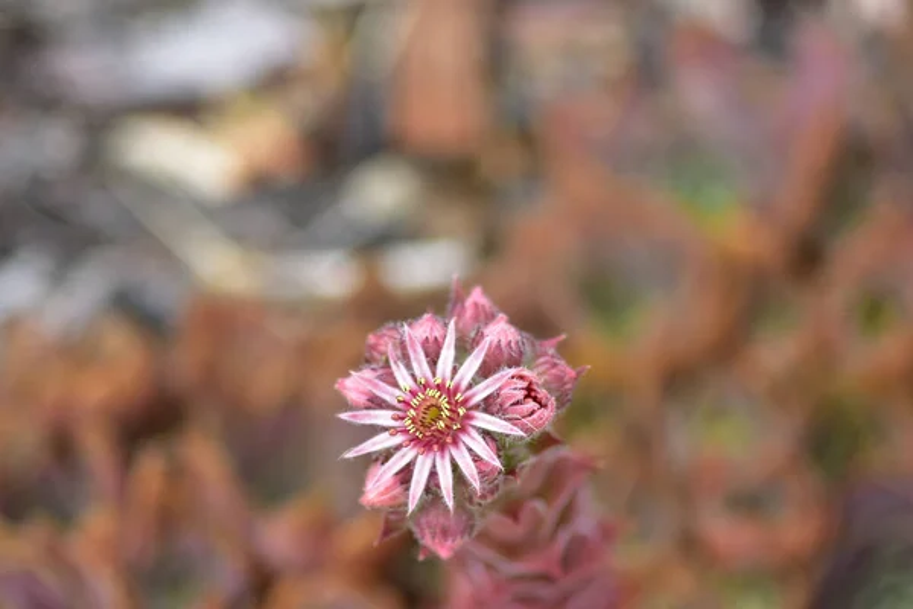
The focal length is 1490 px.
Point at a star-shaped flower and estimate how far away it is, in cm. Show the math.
Pixel: (429, 414)
Endpoints: (408, 509), (455, 320)
Size in pixels = sqrt((455 - 408)^2 + (509 - 320)^2) = 195 px
Actual size ≈ 2.3 cm
Depth = focal length * actual size / size in pixels = 1490 * 2.3 / 195 = 17.6 cm
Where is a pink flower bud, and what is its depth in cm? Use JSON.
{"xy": [524, 402], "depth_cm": 17.5}
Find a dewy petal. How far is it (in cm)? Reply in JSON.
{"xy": [372, 417], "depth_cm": 18.0}
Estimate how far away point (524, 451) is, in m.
0.180
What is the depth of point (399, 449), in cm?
17.9
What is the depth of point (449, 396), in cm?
18.0
